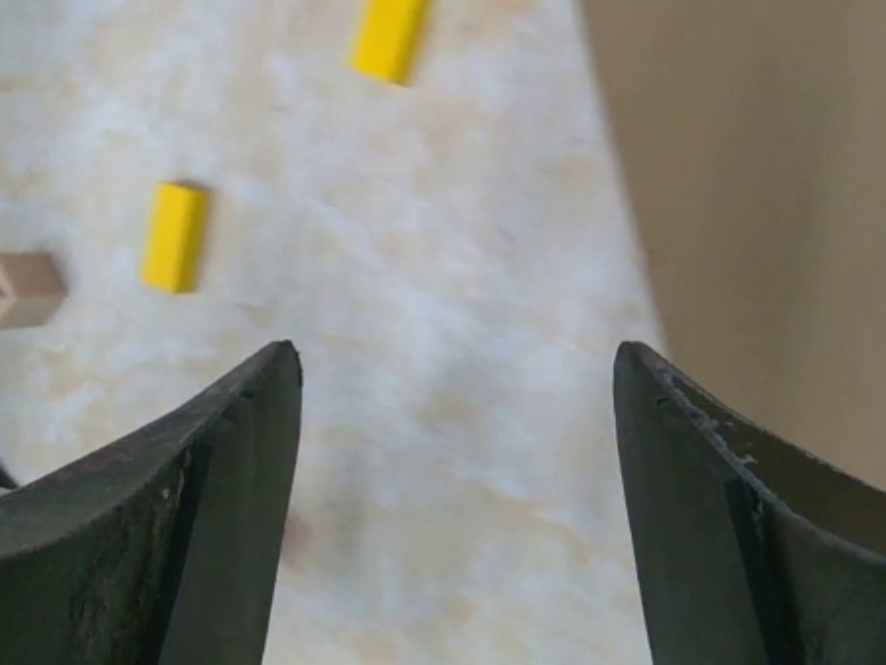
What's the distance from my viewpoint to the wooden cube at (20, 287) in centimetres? Looks like 44.1 cm.
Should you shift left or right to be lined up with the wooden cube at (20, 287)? I'd say left.
